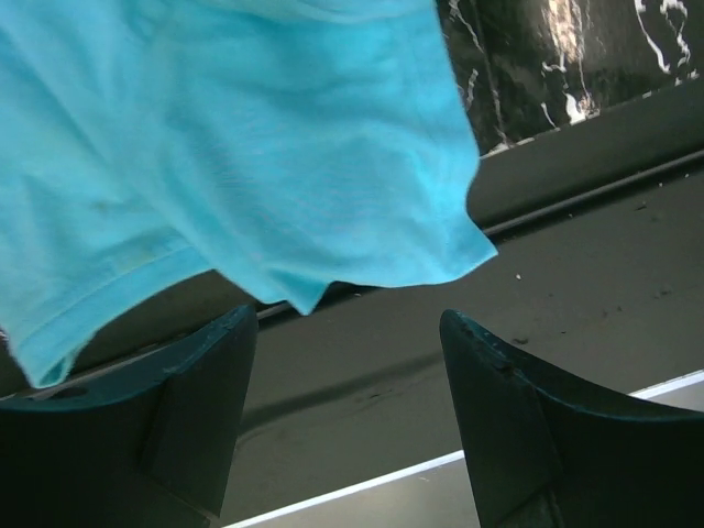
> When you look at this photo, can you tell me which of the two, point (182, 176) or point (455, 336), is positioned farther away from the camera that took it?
Of point (182, 176) and point (455, 336), the more distant from the viewpoint is point (182, 176).
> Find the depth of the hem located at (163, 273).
The distance from the camera to the hem located at (163, 273) is 19.8 centimeters.
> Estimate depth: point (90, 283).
Relative to the camera, point (90, 283) sits at a depth of 18.9 centimeters.
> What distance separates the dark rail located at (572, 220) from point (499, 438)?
The 3D distance between the dark rail located at (572, 220) and point (499, 438) comes to 15.1 centimeters.
